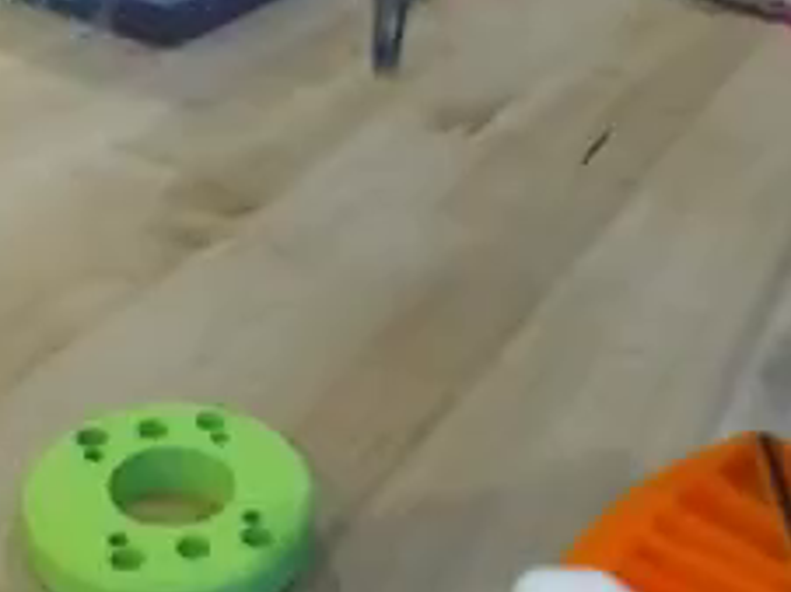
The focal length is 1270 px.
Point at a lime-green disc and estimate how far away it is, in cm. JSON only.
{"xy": [169, 492], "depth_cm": 41.4}
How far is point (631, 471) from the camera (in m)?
0.46
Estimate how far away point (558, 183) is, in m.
0.63
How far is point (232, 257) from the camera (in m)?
0.54
